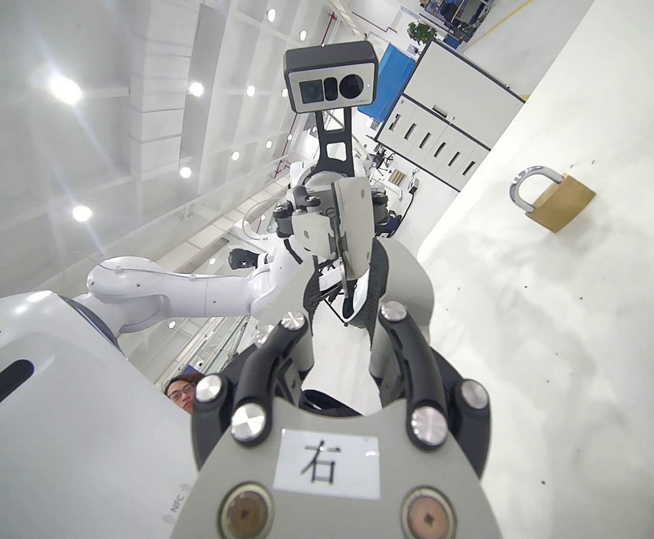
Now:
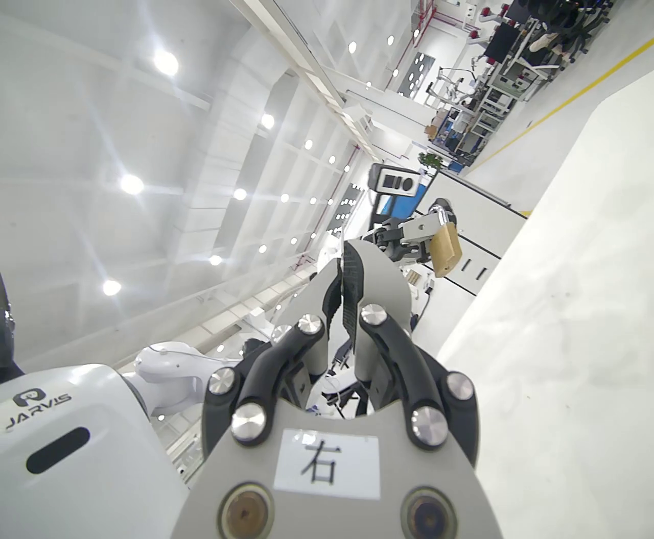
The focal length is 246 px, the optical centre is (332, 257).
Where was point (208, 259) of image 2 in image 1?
[177, 172]
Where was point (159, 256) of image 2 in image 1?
[121, 174]
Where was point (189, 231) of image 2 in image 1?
[147, 142]
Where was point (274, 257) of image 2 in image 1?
[250, 164]
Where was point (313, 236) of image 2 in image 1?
[290, 137]
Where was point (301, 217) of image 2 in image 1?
[275, 114]
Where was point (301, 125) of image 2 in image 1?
out of view
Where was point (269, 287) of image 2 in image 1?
[249, 198]
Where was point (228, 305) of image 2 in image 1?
[211, 220]
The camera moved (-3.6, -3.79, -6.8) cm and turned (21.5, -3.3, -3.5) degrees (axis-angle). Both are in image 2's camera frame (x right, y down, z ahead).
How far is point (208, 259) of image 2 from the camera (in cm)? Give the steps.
Match in image 1: (177, 172)
Lens distortion: too large to triangulate
Depth ≈ 435.4 cm
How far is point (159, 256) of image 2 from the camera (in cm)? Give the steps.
Match in image 1: (121, 174)
Lens distortion: too large to triangulate
Depth ≈ 350.0 cm
